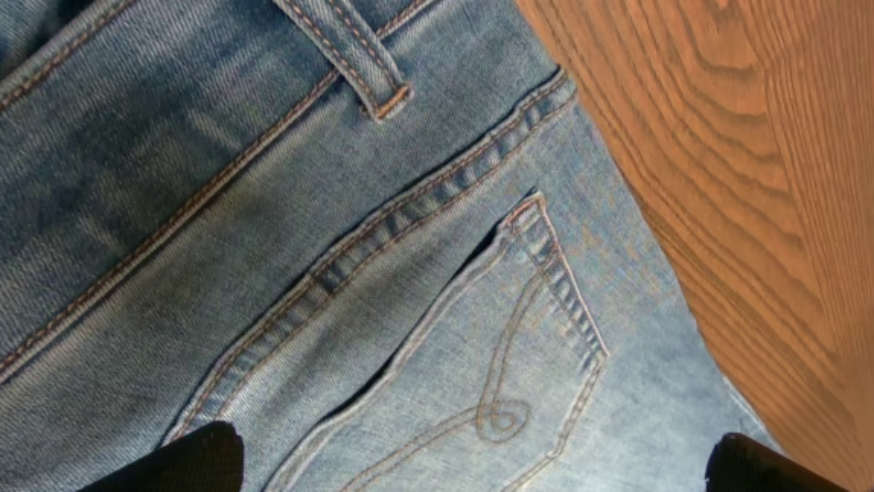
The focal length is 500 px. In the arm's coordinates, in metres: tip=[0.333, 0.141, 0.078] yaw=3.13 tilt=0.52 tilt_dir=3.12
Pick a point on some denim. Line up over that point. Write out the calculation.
Denim: pixel (329, 259)
Spot straight below the gripper: (346, 276)
Gap right in the image: about -0.005 m
Gap up in the image: about 0.006 m
Image right, in the arm's axes = (cos(yaw), sin(yaw)) = (cos(3.13), sin(3.13)) = (-1.000, 0.012)
Image up, in the arm's axes = (-sin(yaw), cos(yaw)) = (-0.012, -1.000)
Move = gap right * image right + gap up * image up = -0.005 * (-1.000, 0.012) + 0.006 * (-0.012, -1.000) = (0.005, -0.006) m
Goal = tip + move = (0.333, 0.141) + (0.005, -0.006) = (0.338, 0.135) m
Distance to move = sqrt(0.005^2 + (-0.006)^2) = 0.008 m
Lined up to begin with (within 0.02 m)? 0.008 < 0.02, so yes
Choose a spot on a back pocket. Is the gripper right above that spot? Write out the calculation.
Back pocket: pixel (457, 425)
Spot straight below the gripper: (346, 276)
Gap right in the image: about 0.041 m
Gap up in the image: about -0.084 m
Image right, in the arm's axes = (cos(yaw), sin(yaw)) = (cos(3.13), sin(3.13)) = (-1.000, 0.012)
Image up, in the arm's axes = (-sin(yaw), cos(yaw)) = (-0.012, -1.000)
Move = gap right * image right + gap up * image up = 0.041 * (-1.000, 0.012) + (-0.084) * (-0.012, -1.000) = (-0.040, 0.084) m
Goal = tip + move = (0.333, 0.141) + (-0.040, 0.084) = (0.293, 0.225) m
Distance to move = sqrt((-0.040)^2 + 0.084^2) = 0.093 m
Lined up (within 0.02 m)? 0.093 >= 0.02, so no
